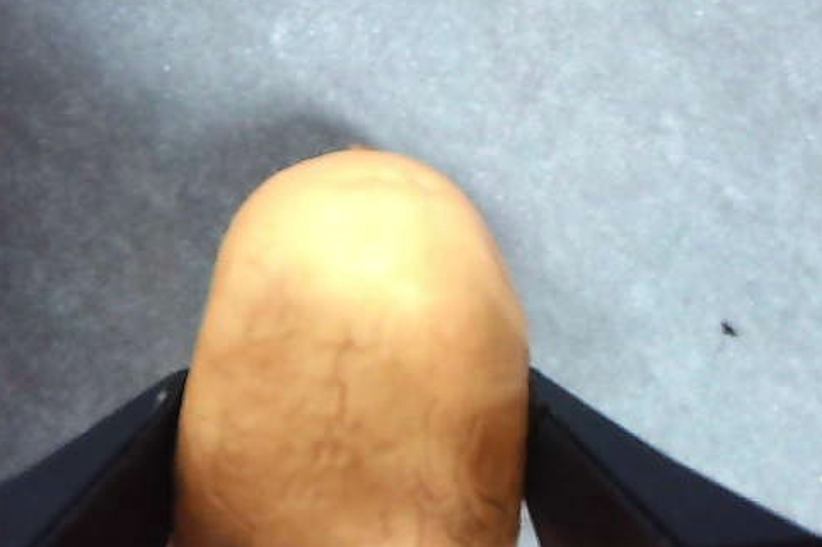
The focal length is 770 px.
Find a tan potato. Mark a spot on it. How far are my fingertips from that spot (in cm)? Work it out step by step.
Where the fingertips would meet: at (350, 394), depth ≈ 13.3 cm
Tan potato: at (355, 423), depth ≈ 10.1 cm
Forward = object depth - fingertip depth = 10.1 - 13.3 = -3.2 cm
Right of the fingertips ≈ 0.1 cm
Down from the fingertips ≈ -0.3 cm
Total distance = √(forward² + right² + down²) = √((-3.2)² + 0.1² + (-0.3)²) = 3.2 cm
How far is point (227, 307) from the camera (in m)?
0.109
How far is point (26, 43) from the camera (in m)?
0.165
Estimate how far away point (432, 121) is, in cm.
16.6
